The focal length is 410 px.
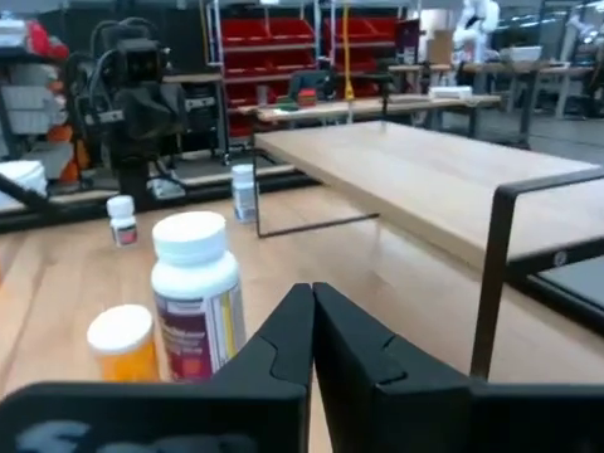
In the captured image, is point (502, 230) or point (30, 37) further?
point (30, 37)

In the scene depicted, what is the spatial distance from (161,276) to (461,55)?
347.6 centimetres

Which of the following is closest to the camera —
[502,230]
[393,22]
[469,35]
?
[502,230]

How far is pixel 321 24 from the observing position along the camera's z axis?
4019 mm

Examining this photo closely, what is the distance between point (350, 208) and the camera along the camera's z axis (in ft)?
2.26

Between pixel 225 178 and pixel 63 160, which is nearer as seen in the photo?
pixel 225 178

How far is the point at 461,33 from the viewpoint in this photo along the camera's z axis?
3.14 meters

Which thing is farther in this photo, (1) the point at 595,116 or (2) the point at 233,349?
(1) the point at 595,116

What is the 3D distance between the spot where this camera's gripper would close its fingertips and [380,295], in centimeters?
34.2

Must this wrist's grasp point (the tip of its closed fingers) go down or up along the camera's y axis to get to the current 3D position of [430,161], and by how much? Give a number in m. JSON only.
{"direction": "up", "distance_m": 0.076}

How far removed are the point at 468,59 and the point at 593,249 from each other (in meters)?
3.43

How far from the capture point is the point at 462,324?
0.39 m

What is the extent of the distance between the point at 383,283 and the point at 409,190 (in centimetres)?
19.3

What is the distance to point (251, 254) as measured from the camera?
530 mm

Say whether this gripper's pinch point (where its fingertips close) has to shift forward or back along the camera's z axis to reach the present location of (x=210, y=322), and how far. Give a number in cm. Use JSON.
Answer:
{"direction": "forward", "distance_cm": 15.8}

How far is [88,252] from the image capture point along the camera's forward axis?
0.54 meters

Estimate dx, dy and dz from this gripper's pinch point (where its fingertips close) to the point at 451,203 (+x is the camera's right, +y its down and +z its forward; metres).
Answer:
(0.091, -0.034, 0.153)

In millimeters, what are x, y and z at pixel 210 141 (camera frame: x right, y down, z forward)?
(-1032, -954, 4511)

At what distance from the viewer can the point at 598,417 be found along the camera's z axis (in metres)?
0.04

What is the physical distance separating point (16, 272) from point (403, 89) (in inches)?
152.66

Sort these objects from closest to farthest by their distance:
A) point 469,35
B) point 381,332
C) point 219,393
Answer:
point 219,393, point 381,332, point 469,35

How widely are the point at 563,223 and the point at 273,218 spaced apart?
0.46 metres

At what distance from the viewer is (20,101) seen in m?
2.28

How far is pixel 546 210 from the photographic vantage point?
0.790ft

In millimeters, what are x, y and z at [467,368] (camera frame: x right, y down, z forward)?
(132, 114, 335)

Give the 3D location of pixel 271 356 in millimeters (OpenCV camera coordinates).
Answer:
(-5, 21, 65)

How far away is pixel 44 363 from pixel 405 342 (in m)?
0.37
